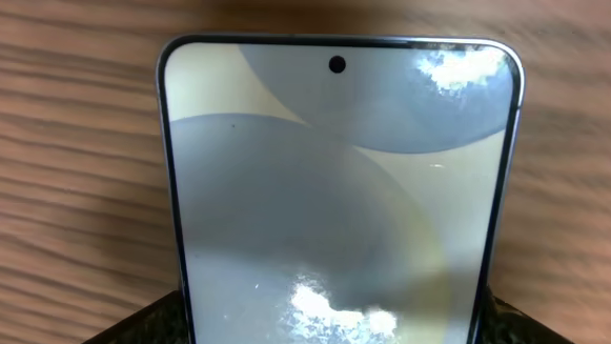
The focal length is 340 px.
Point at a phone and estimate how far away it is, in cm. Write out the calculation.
Position in the image: (337, 210)
Endpoints: (172, 206), (501, 206)
Size in the image = 501 - 172 = 329 px
Actual size ≈ 7.5 cm
Distance = focal length · actual size / size in the image = 340 · 7.5 / 329 = 7.8 cm
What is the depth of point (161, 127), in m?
0.075
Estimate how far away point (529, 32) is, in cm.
7.4
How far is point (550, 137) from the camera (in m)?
0.081
